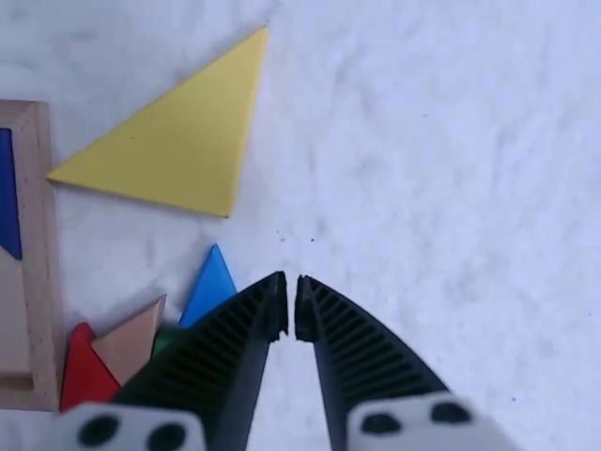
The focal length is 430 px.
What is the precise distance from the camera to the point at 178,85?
0.151 meters

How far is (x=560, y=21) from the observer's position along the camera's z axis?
0.153m

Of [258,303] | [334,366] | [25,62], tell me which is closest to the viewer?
[334,366]

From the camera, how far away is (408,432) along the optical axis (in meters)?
0.071

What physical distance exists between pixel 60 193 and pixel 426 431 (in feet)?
0.504

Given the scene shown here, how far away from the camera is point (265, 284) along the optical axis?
0.127m

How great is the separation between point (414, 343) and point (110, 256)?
12.7 centimetres

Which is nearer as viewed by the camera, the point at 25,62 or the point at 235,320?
the point at 235,320

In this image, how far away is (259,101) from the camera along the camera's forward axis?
0.159 m

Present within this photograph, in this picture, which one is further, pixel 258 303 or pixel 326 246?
pixel 326 246

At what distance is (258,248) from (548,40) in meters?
0.131

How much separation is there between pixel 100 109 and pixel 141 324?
0.274 ft

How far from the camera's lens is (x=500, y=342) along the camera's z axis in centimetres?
17.4

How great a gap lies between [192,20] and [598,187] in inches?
6.46

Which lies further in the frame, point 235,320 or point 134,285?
point 134,285

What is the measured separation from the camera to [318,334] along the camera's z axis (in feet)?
0.343

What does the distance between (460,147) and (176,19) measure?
0.115 m

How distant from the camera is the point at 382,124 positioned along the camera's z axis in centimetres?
16.0

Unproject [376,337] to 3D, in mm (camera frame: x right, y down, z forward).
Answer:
(19, 28, 100)

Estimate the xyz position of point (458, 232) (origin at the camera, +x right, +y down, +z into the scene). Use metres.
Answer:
(0.064, 0.005, 0.167)

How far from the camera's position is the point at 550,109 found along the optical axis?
0.159 meters

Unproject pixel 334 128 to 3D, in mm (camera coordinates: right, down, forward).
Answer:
(15, -34, 160)

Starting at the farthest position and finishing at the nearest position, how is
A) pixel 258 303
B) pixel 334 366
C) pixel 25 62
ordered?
pixel 25 62 > pixel 258 303 > pixel 334 366
